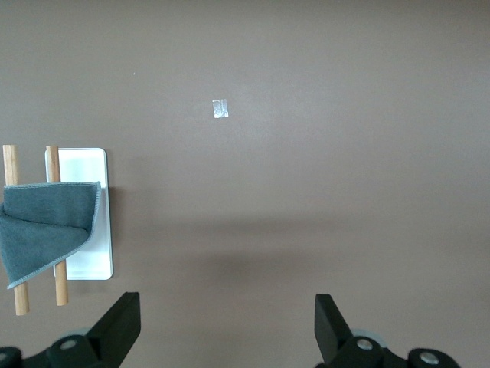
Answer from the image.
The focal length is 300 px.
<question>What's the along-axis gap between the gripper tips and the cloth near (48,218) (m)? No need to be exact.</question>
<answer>0.27 m</answer>
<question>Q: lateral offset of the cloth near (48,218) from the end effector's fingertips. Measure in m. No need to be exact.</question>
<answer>0.28 m left</answer>
